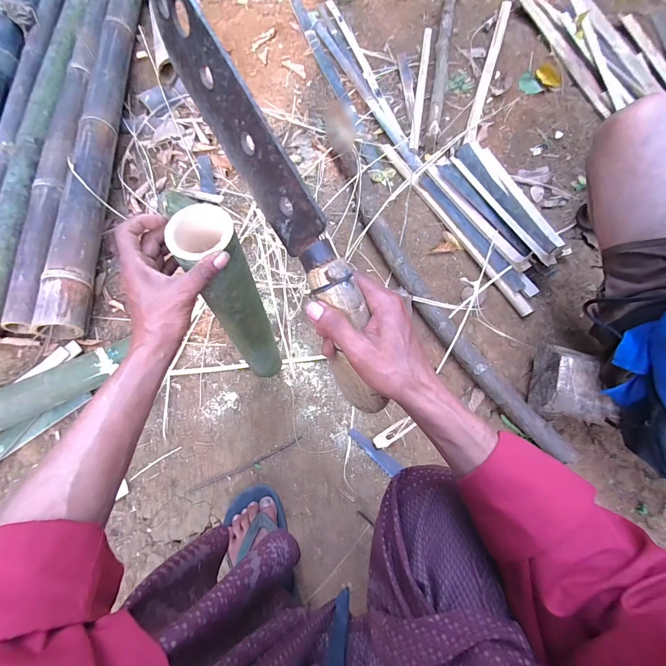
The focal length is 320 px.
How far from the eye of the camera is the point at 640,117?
1.651 feet

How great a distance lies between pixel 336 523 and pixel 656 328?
59.8 centimetres

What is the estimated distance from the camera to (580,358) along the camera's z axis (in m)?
0.602

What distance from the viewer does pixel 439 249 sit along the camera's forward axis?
826 mm

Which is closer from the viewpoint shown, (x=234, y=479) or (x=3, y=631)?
(x=3, y=631)

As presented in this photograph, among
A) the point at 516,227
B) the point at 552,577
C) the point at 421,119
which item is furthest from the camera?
the point at 421,119

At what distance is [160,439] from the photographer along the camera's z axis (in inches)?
25.20

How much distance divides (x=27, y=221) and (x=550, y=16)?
1.739 m

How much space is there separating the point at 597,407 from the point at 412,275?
425 millimetres

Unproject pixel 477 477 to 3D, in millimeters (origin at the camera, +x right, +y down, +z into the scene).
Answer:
(113, 114, 254)

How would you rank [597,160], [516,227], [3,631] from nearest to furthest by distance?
1. [3,631]
2. [597,160]
3. [516,227]

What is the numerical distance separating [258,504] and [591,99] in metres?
1.496

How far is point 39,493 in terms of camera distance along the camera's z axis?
0.746ft

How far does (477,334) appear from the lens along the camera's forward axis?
2.394 feet

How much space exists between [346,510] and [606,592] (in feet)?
1.431

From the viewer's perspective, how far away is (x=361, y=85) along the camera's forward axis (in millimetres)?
1059

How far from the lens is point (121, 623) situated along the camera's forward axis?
8.26 inches

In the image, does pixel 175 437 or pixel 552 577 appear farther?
pixel 175 437

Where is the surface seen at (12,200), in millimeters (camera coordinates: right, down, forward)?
(-765, -316, 773)

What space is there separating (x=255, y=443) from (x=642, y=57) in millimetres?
1722

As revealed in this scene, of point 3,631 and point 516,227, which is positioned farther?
point 516,227

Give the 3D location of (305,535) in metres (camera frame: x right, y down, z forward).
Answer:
(-0.050, 0.367, 0.587)

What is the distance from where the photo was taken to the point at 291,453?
0.641m
